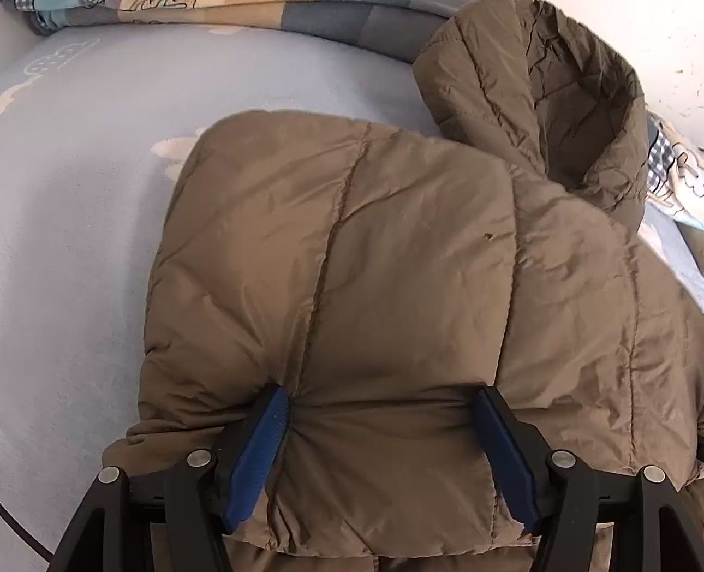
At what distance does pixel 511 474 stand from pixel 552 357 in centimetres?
6.1

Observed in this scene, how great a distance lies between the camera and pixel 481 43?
0.195 metres

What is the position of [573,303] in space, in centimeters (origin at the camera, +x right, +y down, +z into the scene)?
(9.3, 0.6, 11.9)

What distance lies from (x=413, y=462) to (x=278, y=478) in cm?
4.5

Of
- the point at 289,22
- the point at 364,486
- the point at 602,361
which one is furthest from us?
the point at 289,22

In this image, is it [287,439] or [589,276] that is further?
[589,276]

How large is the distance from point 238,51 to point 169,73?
0.090m

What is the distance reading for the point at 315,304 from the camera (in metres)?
0.113

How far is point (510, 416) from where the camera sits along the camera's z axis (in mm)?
83

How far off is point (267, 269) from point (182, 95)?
239 millimetres

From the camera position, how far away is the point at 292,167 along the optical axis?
123 mm

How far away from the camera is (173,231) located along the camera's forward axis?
0.111 meters

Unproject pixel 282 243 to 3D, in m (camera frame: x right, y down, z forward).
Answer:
(-0.024, -0.015, 0.114)

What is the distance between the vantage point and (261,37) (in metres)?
0.331

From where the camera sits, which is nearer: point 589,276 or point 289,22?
point 589,276

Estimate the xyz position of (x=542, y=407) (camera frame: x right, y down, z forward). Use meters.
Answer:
(0.072, 0.046, 0.107)

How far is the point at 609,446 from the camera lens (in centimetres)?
10.1

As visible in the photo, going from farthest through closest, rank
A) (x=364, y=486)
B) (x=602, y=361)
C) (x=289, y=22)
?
(x=289, y=22), (x=602, y=361), (x=364, y=486)

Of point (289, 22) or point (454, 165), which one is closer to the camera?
point (454, 165)

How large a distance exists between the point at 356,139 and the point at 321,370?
0.319ft

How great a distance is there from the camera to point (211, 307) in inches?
4.02

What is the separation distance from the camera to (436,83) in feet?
0.681

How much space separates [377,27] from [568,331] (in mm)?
425
